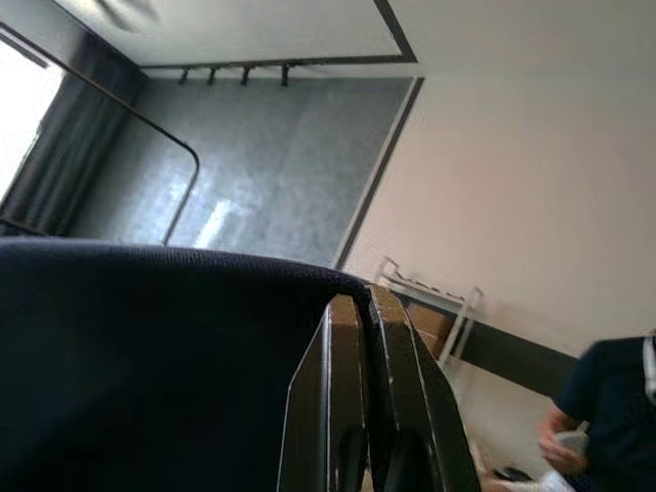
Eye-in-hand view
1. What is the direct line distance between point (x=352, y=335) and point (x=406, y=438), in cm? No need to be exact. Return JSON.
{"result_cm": 2}
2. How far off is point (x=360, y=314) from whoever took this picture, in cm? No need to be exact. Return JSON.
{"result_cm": 9}
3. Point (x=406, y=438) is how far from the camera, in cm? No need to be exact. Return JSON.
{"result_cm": 6}
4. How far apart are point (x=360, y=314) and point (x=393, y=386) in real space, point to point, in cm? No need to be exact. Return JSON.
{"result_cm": 3}
